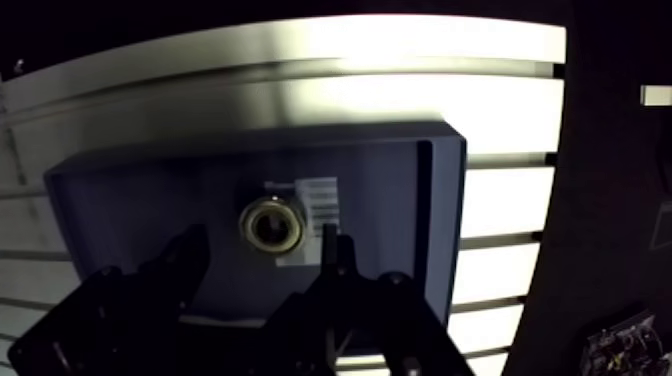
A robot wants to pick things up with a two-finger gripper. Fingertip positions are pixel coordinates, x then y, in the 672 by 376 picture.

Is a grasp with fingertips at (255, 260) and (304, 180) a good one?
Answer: Yes

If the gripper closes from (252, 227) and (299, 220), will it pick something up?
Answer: No

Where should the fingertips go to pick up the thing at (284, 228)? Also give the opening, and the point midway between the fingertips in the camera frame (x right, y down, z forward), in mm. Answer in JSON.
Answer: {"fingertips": [[223, 207], [331, 236]], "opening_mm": 57, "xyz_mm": [-28, 12, 193]}

